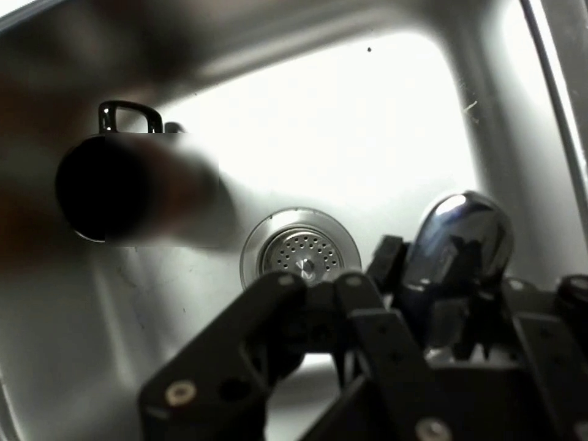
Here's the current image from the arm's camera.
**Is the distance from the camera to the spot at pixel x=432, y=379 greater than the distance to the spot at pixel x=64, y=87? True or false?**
False

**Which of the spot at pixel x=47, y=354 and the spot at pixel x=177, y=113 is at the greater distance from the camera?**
The spot at pixel x=177, y=113

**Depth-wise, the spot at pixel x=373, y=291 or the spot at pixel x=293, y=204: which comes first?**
The spot at pixel x=373, y=291

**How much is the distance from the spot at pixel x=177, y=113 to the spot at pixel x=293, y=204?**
151 millimetres

